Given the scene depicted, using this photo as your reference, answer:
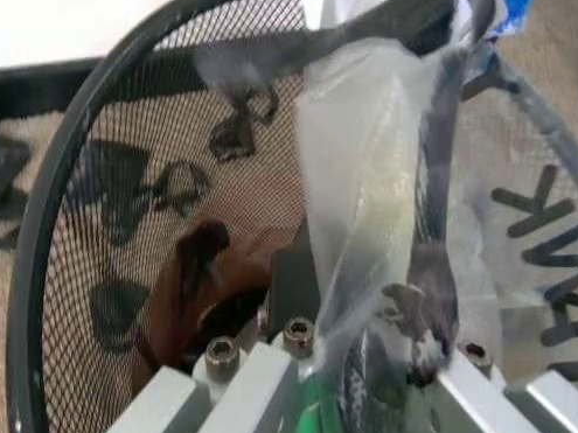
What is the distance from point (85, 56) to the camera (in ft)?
1.302

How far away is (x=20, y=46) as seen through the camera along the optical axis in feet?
1.198

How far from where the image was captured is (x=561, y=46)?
700mm

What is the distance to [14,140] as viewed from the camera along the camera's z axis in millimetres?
400

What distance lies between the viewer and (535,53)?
26.59 inches

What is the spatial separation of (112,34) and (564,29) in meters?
0.784

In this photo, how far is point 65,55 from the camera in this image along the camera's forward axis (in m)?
0.387

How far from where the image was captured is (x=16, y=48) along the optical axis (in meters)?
0.365

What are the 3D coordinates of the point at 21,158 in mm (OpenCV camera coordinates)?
(-278, -45, 395)

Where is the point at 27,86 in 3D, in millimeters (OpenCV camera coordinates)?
(-268, -99, 391)

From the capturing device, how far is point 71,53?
1.275ft
